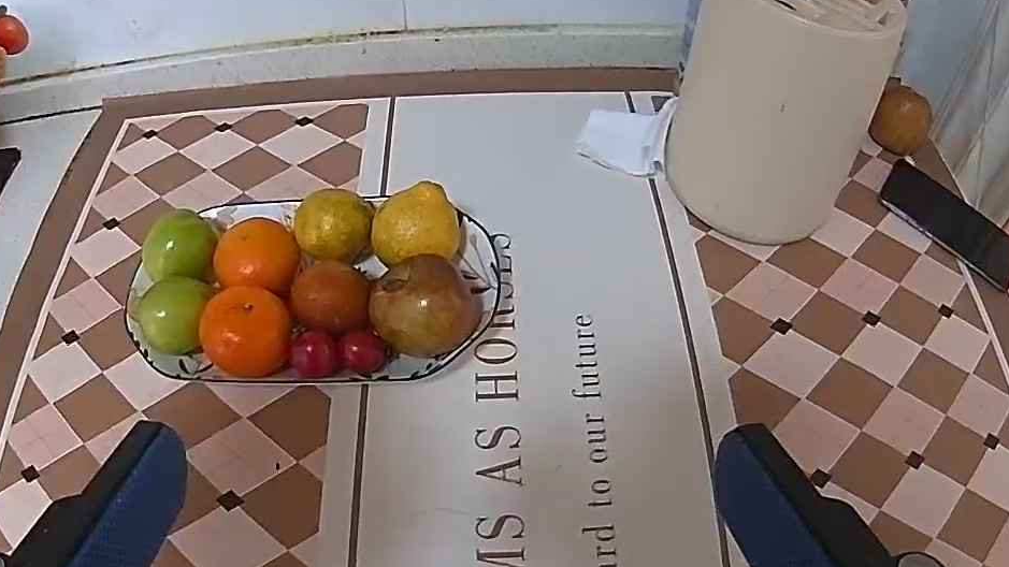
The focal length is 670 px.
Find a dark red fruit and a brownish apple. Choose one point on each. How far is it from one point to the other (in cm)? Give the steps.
Dark red fruit: pixel (330, 295), depth ~ 41.9 cm
Brownish apple: pixel (422, 304), depth ~ 40.1 cm
Difference across the image ~ 6.0 cm
Depth difference = 41.9 - 40.1 = 1.8 cm
Total distance = sqrt(difference across the image**2 + depth difference**2) = sqrt(6.0**2 + 1.8**2) = 6.3 cm
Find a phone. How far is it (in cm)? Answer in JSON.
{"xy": [949, 226], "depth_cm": 48.2}
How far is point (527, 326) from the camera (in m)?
0.463
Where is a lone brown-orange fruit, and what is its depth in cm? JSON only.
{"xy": [903, 119], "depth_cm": 52.6}
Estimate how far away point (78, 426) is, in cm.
42.6
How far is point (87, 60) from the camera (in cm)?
63.6
